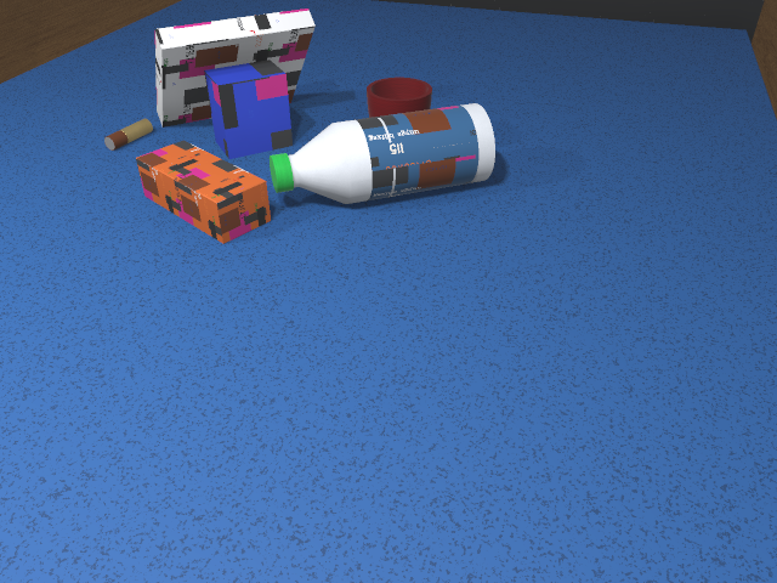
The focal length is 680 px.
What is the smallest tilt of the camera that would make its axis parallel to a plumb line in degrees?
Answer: Approx. 53 deg.
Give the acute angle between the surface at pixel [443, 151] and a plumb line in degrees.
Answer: Approx. 22 deg.
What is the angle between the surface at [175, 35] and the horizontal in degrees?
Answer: Approx. 40 deg.
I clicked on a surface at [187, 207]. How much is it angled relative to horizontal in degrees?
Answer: Approx. 90 deg.
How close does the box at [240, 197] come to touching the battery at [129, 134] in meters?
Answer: Approx. 0.099 m.
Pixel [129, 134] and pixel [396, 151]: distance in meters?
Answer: Approx. 0.291 m.
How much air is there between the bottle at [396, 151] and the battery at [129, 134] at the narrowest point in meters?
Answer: Approx. 0.193 m.
